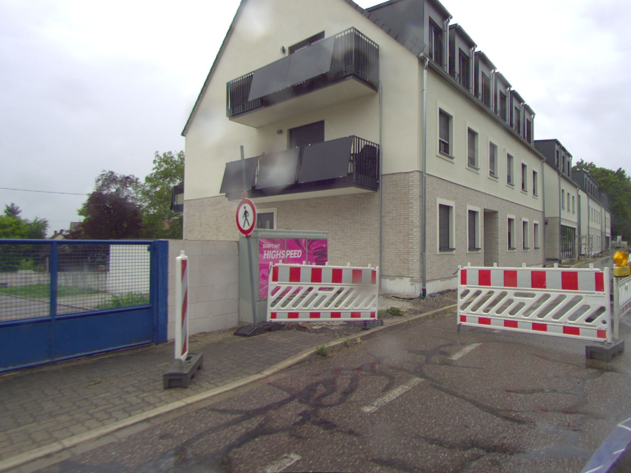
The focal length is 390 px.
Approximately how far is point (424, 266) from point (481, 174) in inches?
237

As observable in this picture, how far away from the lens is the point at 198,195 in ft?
58.7

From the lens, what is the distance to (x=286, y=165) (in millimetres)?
12002

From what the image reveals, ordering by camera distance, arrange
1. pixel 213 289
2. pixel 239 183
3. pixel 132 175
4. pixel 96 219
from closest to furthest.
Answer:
pixel 213 289 < pixel 239 183 < pixel 96 219 < pixel 132 175

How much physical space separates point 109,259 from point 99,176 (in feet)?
127

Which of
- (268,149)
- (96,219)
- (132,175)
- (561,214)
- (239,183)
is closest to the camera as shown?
(239,183)

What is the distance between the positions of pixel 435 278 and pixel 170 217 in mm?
31365

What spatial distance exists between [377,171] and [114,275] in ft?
26.2

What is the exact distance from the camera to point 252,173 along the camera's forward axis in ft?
42.7

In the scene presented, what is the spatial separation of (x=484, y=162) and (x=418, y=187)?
5.79 meters

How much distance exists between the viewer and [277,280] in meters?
6.63

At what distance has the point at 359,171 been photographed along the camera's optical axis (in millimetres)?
11076

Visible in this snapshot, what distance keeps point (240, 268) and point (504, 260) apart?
13.4m

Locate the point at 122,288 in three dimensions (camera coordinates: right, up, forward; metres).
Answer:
(-2.67, -0.69, 5.42)

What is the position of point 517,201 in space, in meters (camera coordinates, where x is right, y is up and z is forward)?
(9.52, 1.58, 18.42)

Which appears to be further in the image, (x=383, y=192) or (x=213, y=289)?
(x=383, y=192)

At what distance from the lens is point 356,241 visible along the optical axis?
12041 mm

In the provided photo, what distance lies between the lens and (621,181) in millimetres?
67478

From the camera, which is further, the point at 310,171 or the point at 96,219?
the point at 96,219

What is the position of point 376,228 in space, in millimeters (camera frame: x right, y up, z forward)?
(1801, 214, 11538)

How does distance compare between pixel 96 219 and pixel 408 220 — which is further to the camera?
pixel 96 219

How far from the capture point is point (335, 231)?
1259cm

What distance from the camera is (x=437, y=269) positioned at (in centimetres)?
1155
